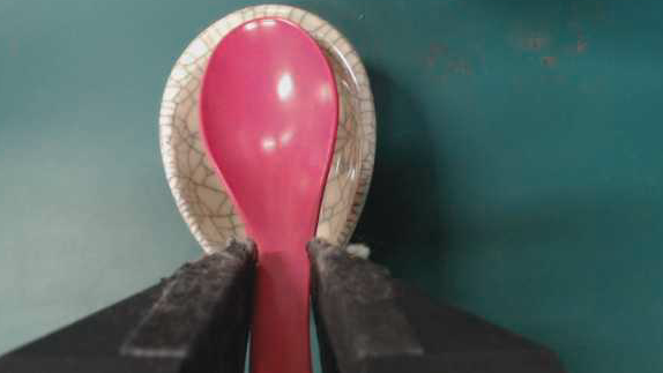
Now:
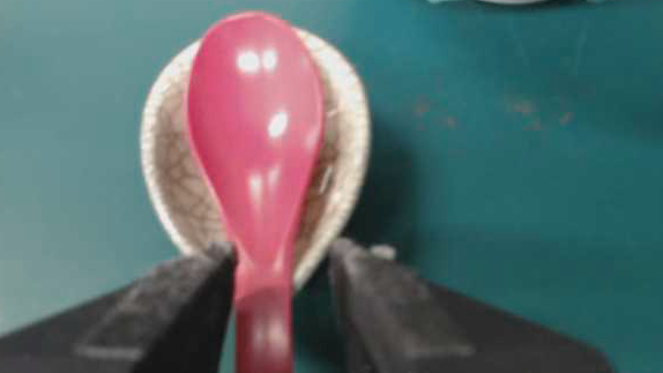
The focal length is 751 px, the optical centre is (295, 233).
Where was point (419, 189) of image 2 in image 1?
[436, 148]
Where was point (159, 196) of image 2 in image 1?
[187, 208]
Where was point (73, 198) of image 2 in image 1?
[114, 197]
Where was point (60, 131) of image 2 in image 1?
[91, 129]
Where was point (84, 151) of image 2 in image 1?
[116, 148]
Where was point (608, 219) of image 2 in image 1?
[627, 158]
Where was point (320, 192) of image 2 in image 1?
[336, 173]
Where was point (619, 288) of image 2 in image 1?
[638, 231]
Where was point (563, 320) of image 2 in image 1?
[582, 270]
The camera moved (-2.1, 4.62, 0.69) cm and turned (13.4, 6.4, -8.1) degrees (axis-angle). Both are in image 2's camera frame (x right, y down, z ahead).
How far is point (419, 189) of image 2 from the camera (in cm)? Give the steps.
Match in image 1: (436, 148)
Lens distortion: small
Corrected for the turn = (436, 148) rotated by (-13.4, -6.4, 8.1) degrees = (349, 339)
Disparity in y = 339 - 189 = 150 px
Pixels from centre = 339 - 233 = 106 px
Depth = (focal length * move down - pixels from centre * move ahead) / disparity = (751 * 4.62 - 106 * 0.69) / 150 = (3469.62 - 73.14) / 150 = 3396.48 / 150 = 22.6 cm
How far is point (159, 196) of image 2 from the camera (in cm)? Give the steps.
Match in image 1: (187, 208)
Lens distortion: small
Corrected for the turn = (187, 208) rotated by (-13.4, -6.4, 8.1) degrees = (89, 365)
Disparity in y = 365 - 196 = 169 px
Pixels from centre = 365 - 233 = 132 px
Depth = (focal length * move down - pixels from centre * move ahead) / disparity = (751 * 4.62 - 132 * 0.69) / 169 = (3469.62 - 91.08) / 169 = 3378.54 / 169 = 20.0 cm
